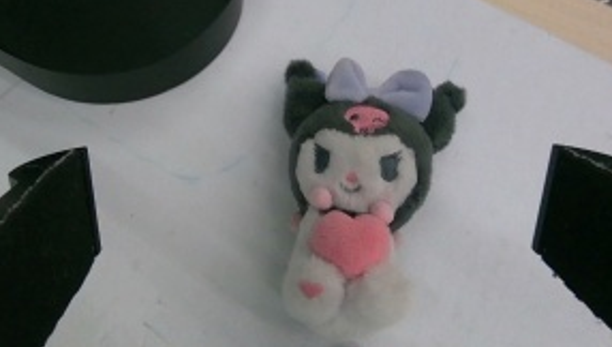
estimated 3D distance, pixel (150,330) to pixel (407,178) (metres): 0.13
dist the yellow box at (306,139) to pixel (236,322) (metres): Not in this picture.
